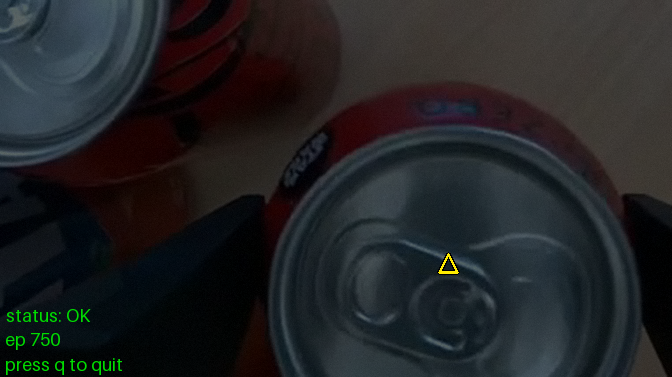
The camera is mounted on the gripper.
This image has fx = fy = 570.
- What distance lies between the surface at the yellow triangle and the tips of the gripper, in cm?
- About 2.5 centimetres.
